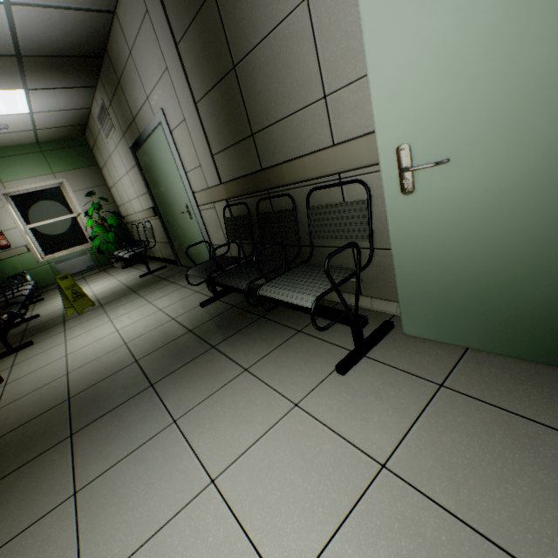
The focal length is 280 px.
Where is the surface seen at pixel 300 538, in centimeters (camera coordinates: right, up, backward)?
(7, -86, -92)

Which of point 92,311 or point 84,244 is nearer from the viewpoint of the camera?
point 92,311

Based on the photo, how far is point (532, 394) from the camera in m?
1.17

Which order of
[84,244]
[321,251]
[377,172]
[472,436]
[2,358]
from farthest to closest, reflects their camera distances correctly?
[84,244] > [2,358] > [321,251] > [377,172] > [472,436]

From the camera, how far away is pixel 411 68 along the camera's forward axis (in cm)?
112

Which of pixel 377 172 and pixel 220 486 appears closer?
pixel 220 486

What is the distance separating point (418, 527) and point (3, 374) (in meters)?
3.84

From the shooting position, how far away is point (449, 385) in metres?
1.31

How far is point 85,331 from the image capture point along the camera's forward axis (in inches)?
134

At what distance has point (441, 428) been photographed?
113 centimetres

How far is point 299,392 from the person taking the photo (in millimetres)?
1526

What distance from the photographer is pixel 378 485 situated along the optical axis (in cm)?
101

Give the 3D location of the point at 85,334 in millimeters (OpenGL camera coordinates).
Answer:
(-2307, -658, -3318)

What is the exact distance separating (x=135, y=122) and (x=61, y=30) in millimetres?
1140

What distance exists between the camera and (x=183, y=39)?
2.50 m

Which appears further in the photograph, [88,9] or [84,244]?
[84,244]

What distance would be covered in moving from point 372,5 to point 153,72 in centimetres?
299

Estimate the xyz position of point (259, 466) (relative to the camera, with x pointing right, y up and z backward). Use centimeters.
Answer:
(-8, -80, -119)

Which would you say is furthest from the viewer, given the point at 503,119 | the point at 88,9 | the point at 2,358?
the point at 2,358

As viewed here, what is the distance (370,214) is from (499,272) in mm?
699

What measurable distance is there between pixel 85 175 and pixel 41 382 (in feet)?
21.7

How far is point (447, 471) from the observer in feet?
3.24

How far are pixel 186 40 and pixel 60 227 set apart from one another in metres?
6.71
